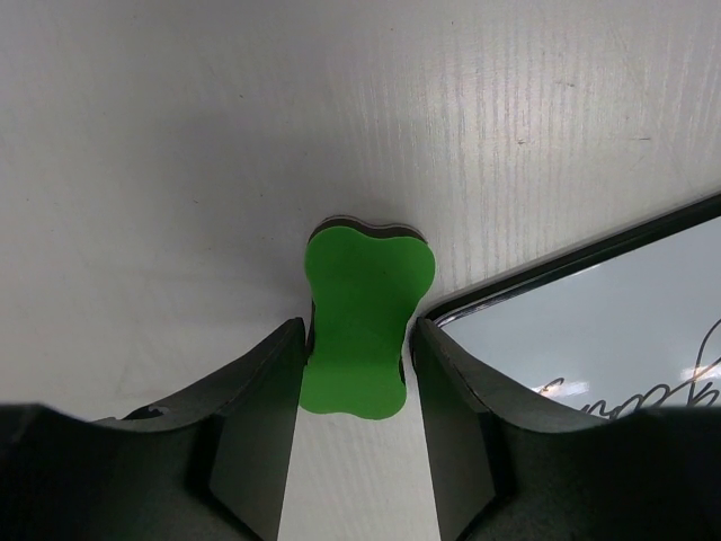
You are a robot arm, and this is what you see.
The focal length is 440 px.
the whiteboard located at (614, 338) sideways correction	9.6cm to the right
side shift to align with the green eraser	0.3cm to the right
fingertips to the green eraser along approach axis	0.7cm
